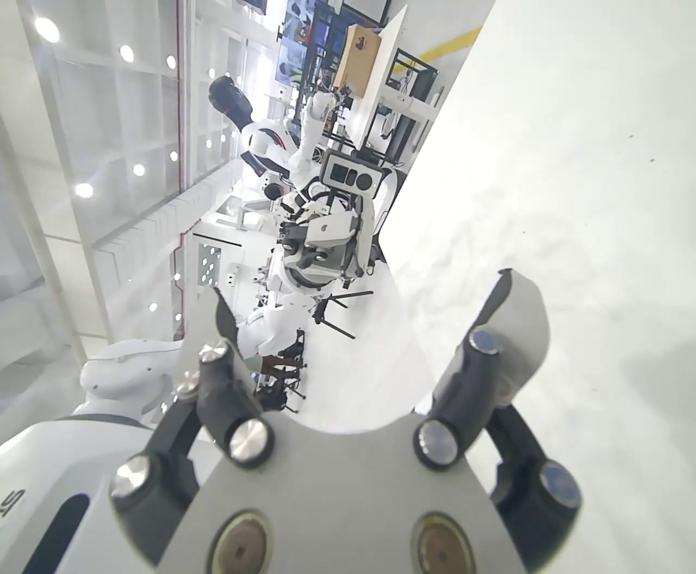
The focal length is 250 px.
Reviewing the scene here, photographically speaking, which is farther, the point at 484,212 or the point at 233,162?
the point at 233,162

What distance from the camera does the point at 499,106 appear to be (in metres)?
0.307

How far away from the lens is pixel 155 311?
4187mm

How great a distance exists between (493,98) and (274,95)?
5287 mm

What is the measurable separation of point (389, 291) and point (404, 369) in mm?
652

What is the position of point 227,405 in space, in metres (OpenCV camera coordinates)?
(-0.039, 0.038, 0.068)

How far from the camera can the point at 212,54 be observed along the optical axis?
4.183 m

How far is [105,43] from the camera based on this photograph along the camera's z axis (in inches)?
112.47

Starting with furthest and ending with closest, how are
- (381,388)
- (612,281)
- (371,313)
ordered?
(371,313) > (381,388) > (612,281)

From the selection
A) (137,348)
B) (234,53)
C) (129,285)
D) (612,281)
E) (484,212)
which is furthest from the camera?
(234,53)

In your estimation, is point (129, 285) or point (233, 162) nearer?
point (129, 285)

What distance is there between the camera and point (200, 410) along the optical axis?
69 mm

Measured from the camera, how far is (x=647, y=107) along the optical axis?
16.6cm

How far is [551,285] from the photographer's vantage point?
0.669 feet

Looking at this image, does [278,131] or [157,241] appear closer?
[278,131]

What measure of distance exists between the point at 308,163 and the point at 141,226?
3.667 metres

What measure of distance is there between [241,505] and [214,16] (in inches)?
234.05

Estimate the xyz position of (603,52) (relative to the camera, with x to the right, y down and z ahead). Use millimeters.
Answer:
(199, -180, 200)

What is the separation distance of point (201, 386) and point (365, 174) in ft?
0.801

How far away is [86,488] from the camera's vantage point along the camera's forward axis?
273 mm

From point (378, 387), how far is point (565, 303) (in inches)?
74.94

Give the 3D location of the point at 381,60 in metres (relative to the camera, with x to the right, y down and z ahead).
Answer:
(0.095, -1.199, 1.390)

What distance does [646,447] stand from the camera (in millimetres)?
135
